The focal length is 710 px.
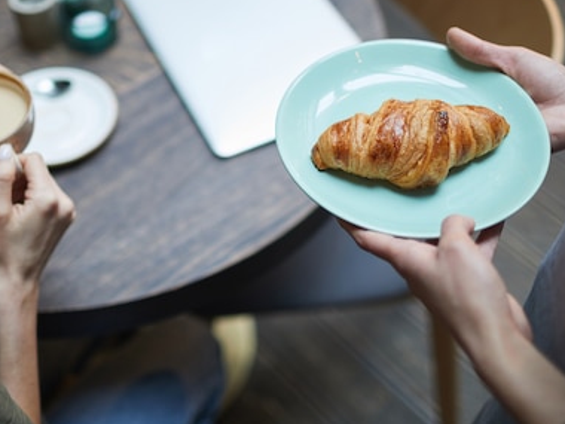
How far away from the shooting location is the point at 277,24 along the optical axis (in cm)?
122

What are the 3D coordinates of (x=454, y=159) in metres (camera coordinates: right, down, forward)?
(0.20, -0.06, 0.85)

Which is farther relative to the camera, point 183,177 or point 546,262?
point 183,177

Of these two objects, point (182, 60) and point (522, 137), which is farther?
point (182, 60)

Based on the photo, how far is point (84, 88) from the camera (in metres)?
1.17

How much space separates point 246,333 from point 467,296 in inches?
38.8

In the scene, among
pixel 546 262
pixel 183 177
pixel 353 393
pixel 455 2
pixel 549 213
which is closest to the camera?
pixel 546 262

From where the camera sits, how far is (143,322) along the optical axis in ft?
3.36

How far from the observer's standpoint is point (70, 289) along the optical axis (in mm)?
985

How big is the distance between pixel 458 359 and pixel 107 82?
94 cm

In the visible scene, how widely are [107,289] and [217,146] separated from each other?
0.94ft

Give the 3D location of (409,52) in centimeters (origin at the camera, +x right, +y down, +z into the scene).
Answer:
(16, -20, 90)

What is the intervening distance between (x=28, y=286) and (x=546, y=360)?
0.63 meters

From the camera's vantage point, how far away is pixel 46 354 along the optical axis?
157 centimetres

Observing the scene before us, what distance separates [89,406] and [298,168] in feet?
1.89

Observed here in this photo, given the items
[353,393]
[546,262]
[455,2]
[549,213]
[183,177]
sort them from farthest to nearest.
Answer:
[353,393] > [455,2] > [183,177] > [549,213] > [546,262]

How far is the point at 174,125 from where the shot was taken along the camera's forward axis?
3.76ft

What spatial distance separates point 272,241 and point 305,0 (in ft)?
1.60

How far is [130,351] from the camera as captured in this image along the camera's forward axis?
1.20m

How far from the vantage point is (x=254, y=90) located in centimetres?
114

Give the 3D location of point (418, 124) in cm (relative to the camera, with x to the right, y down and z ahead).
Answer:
(16, -11, 86)

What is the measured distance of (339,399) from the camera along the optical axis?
5.62 ft

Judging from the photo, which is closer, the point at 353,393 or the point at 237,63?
the point at 237,63
